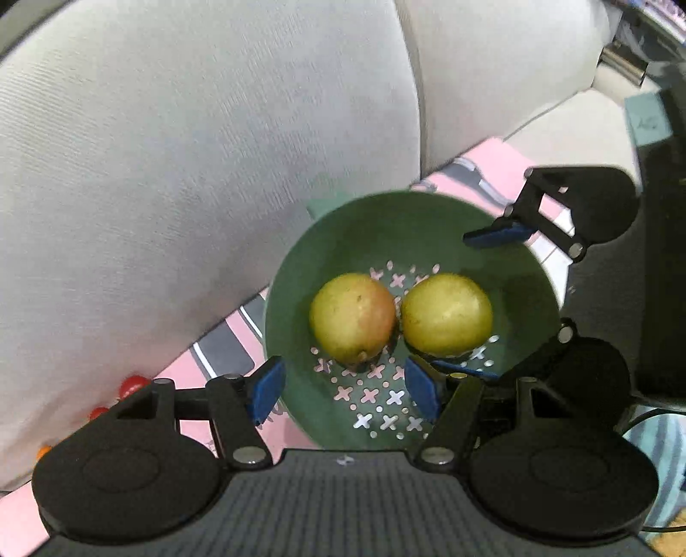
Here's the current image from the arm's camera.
Tell me the distance from the viewpoint to the green colander seen at (292, 274). (Unit: centimetres)
19.0 centimetres.
What depth would a depth sensor at the camera report for the yellow lemon seen at (446, 315) in centimetres?
18.6 centimetres.
Length of the straight line joining the yellow-red apple seen at (352, 319) and the beige sofa backrest seen at (215, 172) in centimetres?
12.5 centimetres.
The green colander seen at (292, 274) and the yellow lemon seen at (446, 315): distance in centimetres?
9.6 centimetres.
So is the beige sofa backrest seen at (215, 172) further from the camera than 25 centimetres, would you say? Return a boolean.
False
Estimate the camera's range to the spot at pixel (219, 141). (Unit: centimetres)
16.8 centimetres.
